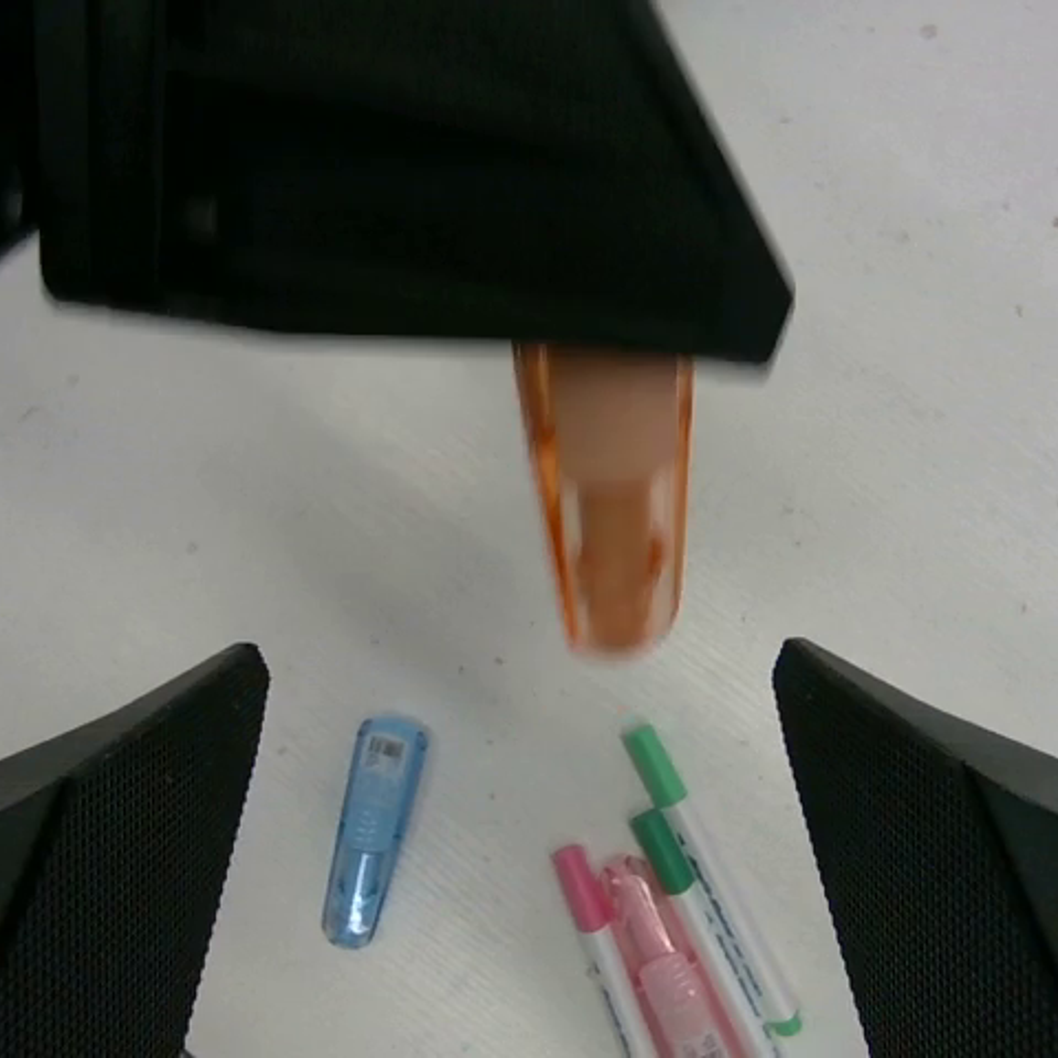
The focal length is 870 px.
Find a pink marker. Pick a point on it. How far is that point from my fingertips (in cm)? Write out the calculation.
Where the fingertips would meet: at (520, 647), depth ≈ 14.9 cm
Pink marker: at (679, 997), depth ≈ 31.6 cm
Ahead = object depth − fingertip depth = 31.6 − 14.9 = 16.7 cm
Right of the fingertips ≈ 5.7 cm
Down from the fingertips ≈ 14.9 cm
Total distance = √(ahead² + right² + down²) = √(16.7² + 5.7² + 14.9²) = 23.1 cm
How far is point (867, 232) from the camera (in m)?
0.38
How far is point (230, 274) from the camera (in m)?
0.11
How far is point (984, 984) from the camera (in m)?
0.08
